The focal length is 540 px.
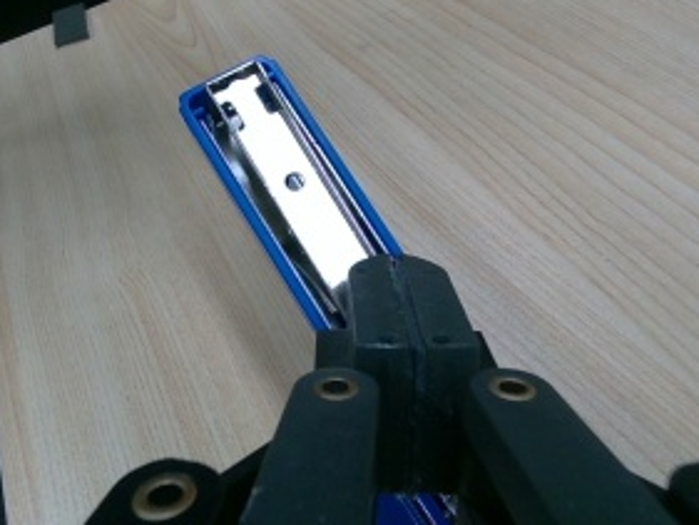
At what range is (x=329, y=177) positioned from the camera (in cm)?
11.2

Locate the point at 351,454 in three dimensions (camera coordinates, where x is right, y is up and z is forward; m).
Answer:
(0.000, -0.021, 0.058)

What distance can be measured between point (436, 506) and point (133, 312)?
0.442ft

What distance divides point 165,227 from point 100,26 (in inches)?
7.60

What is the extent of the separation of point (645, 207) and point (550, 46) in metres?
0.104

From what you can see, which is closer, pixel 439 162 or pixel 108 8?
pixel 439 162

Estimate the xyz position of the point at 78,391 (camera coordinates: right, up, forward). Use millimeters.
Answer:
(-88, -42, 173)

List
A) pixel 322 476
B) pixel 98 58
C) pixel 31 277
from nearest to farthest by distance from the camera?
1. pixel 322 476
2. pixel 31 277
3. pixel 98 58

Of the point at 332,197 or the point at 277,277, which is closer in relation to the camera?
the point at 332,197

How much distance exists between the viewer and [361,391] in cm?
6.9

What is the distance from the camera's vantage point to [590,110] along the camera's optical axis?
218mm

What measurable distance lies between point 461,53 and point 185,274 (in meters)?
0.164

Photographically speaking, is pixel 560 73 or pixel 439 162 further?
pixel 560 73

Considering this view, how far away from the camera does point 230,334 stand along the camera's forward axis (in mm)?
178

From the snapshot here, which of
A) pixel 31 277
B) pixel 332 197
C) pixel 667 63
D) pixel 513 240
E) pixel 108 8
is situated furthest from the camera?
pixel 108 8

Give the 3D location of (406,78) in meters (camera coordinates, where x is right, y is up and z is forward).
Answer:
(0.026, 0.085, 0.251)

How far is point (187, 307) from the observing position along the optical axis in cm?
18.8

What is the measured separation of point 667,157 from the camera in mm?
197

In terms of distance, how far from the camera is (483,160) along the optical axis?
21.0 cm

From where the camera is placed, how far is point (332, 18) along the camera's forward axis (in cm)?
29.3

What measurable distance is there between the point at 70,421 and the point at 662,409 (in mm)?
172

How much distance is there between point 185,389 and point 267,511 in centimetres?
12.7

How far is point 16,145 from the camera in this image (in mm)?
264
